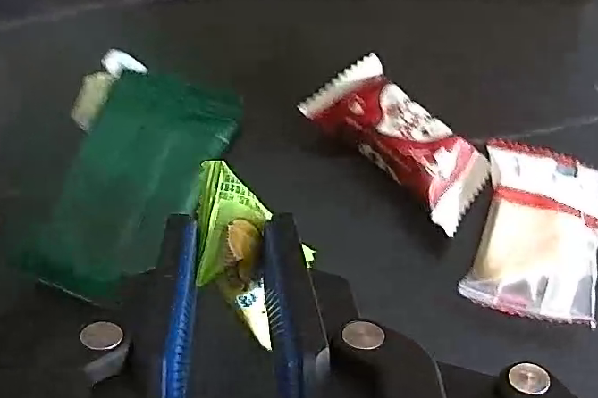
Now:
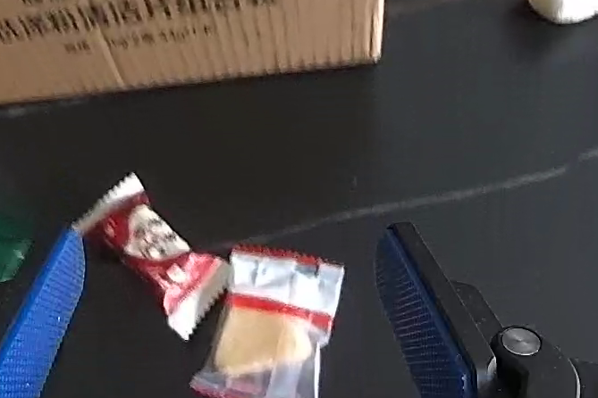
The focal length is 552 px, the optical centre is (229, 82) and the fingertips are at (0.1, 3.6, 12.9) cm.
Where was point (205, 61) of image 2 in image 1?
out of view
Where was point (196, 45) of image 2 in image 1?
out of view
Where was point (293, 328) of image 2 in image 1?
[569, 229]
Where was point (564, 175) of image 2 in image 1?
out of view
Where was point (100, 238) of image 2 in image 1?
[340, 118]
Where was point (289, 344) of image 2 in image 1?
[565, 247]
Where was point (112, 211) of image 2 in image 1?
[354, 89]
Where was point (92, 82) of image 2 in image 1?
out of view
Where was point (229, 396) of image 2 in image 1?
[502, 306]
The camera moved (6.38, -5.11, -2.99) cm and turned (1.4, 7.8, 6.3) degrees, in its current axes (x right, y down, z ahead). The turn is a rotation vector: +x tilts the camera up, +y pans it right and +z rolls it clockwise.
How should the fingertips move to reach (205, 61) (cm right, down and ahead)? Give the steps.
Match in image 1: out of view, so can't triangulate
Depth: about 26.5 cm
Right of the camera = (x - centre x) * depth / focal length = (205 - 229) * 26.5 / 552 = -1.2 cm
Down from the camera = (y - centre y) * depth / focal length = (61 - 82) * 26.5 / 552 = -1.0 cm
Offset = (right, down, depth) - fingertips = (-1.2, -1.0, 26.5) - (0.1, 3.6, 12.9) = (-1.3, -4.6, 13.6) cm
Is that point where the fingertips would close? no
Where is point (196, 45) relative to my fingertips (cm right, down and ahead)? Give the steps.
Match in image 1: out of view, so can't triangulate
Depth: about 25.7 cm
Right of the camera = (x - centre x) * depth / focal length = (196 - 229) * 25.7 / 552 = -1.5 cm
Down from the camera = (y - centre y) * depth / focal length = (45 - 82) * 25.7 / 552 = -1.7 cm
Offset = (right, down, depth) - fingertips = (-1.5, -1.7, 25.7) - (0.1, 3.6, 12.9) = (-1.6, -5.3, 12.8) cm
Is that point where the fingertips would close? no
